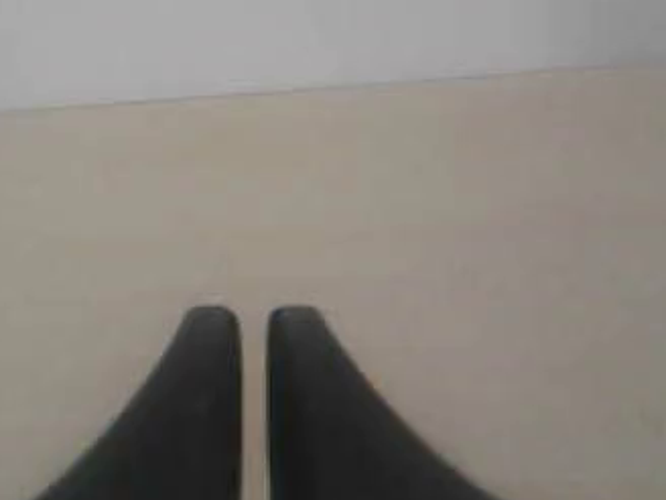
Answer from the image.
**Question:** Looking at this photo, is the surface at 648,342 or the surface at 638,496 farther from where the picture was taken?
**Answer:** My answer is the surface at 648,342.

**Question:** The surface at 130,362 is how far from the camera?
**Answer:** Depth: 43.6 cm.

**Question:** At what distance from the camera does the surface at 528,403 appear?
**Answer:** I'd say 40.5 cm.

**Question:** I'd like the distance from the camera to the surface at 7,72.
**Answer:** Its depth is about 63.5 cm.

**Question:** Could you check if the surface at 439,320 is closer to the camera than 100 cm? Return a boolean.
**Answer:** true

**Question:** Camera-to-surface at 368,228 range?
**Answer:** Around 51.6 cm.

